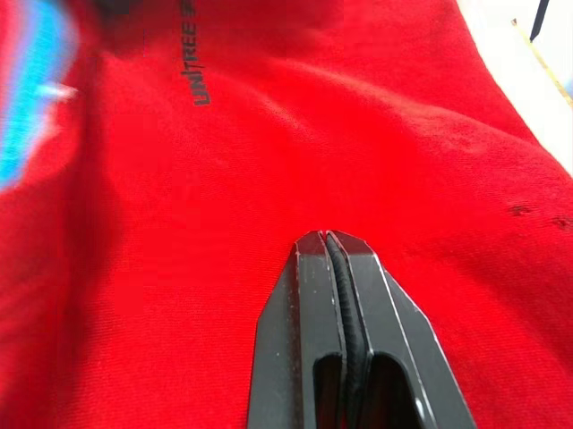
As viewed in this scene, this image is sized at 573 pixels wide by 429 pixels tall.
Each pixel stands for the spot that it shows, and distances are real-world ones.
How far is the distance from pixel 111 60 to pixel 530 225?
6.09 inches

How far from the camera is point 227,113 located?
0.13 metres

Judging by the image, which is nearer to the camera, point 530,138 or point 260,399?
point 260,399

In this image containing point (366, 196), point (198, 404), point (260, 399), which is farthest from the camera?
point (366, 196)

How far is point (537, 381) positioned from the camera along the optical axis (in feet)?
0.25

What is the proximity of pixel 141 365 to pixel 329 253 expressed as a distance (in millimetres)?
53

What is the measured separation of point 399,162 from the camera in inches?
4.44

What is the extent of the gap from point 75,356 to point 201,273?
3.6cm

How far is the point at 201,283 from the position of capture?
9.7 cm

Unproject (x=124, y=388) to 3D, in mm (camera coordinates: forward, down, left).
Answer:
(81, 41, 38)

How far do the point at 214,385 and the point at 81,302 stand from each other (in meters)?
0.04

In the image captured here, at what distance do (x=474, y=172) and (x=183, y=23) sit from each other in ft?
0.41

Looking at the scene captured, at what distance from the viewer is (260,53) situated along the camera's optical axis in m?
0.14

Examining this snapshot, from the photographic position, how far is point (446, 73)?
133 millimetres

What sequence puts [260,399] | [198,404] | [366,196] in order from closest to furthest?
[260,399]
[198,404]
[366,196]

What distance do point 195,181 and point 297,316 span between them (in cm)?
6.6

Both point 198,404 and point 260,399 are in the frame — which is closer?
point 260,399

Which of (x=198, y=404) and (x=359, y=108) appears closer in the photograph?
(x=198, y=404)

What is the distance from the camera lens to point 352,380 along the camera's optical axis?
6.0 cm

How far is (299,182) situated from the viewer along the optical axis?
0.12 m

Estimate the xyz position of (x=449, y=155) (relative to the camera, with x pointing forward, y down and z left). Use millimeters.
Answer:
(108, -18, -50)

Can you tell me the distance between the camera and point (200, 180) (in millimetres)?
114

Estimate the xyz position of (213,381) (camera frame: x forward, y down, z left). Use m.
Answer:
(0.082, 0.039, 0.017)
